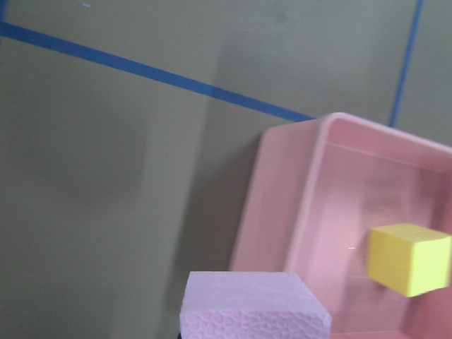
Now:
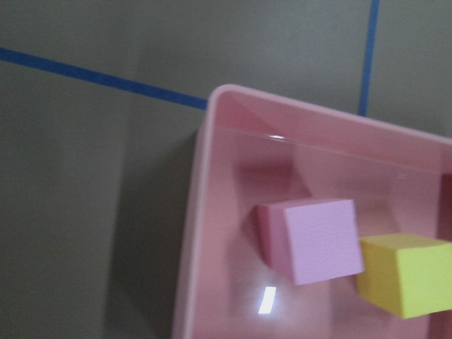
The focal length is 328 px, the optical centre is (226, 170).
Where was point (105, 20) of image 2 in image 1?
[190, 22]
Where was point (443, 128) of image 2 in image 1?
[447, 137]
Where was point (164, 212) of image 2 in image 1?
[229, 207]
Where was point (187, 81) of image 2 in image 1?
[256, 87]
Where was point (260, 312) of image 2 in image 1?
hidden
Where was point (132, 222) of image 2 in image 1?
[202, 215]
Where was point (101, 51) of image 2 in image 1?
[184, 55]
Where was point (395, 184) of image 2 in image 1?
[406, 183]
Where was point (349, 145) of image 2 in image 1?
[385, 154]
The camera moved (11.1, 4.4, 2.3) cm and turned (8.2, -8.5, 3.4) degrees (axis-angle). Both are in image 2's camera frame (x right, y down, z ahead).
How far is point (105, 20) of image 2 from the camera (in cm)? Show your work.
Same point in image 1: (190, 22)
Lens distortion: small
With the camera's turn undone = (190, 22) rotated by (-8.2, 8.5, -3.4) degrees = (233, 77)
Disparity in x = 233 - 105 = 128 px
Pixels from centre = 233 - 226 = 7 px
Depth = (focal length * move right - pixels from centre * move ahead) / disparity = (328 * 11.1 - 7 * 2.3) / 128 = (3640.8 - 16.1) / 128 = 3624.7 / 128 = 28.3 cm
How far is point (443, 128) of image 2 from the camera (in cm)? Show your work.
Same point in image 1: (447, 137)
Lens distortion: small
With the camera's turn undone = (447, 137) rotated by (-8.2, 8.5, -3.4) degrees = (523, 167)
Disparity in x = 523 - 443 = 80 px
Pixels from centre = 523 - 226 = 297 px
Depth = (focal length * move right - pixels from centre * move ahead) / disparity = (328 * 11.1 - 297 * 2.3) / 80 = (3640.8 - 683.1) / 80 = 2957.7 / 80 = 37.0 cm
